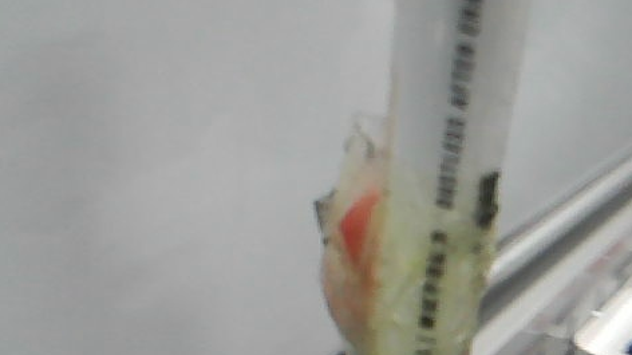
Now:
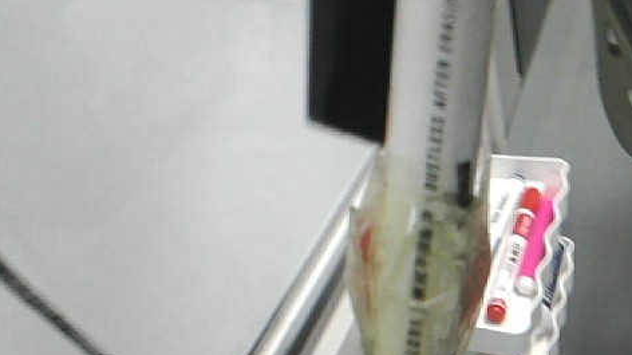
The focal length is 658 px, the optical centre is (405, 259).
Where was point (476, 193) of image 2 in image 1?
moved
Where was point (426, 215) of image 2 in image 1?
moved
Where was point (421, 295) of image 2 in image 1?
moved
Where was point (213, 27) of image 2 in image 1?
out of view
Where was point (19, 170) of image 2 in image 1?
out of view
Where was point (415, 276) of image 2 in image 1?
moved
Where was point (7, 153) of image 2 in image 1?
out of view
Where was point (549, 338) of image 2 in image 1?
out of view
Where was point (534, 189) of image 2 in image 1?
out of view
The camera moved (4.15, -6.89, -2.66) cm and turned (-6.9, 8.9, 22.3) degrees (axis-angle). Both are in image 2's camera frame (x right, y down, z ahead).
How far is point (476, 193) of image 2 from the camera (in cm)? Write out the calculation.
Match in image 1: it moved, so can't triangulate
Depth by eye ≈ 10.2 cm
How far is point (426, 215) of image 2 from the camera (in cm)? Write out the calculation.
Match in image 1: it moved, so can't triangulate
Depth by eye ≈ 10.1 cm
